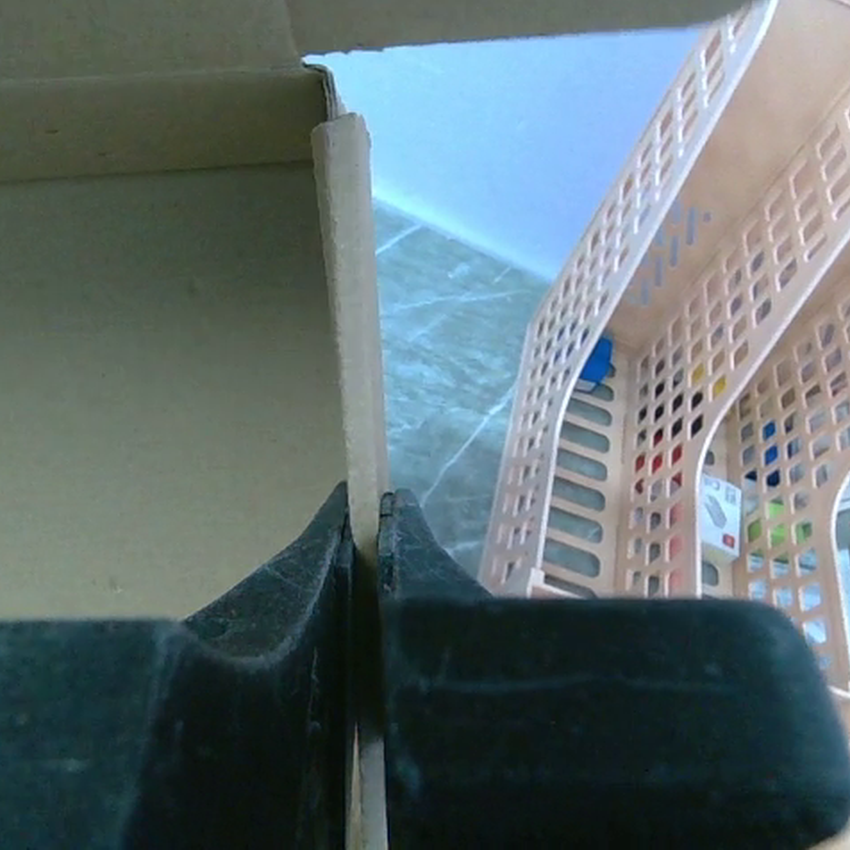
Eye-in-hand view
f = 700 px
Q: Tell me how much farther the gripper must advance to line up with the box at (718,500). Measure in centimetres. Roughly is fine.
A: 16 cm
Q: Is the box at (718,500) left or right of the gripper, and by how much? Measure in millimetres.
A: right 206 mm
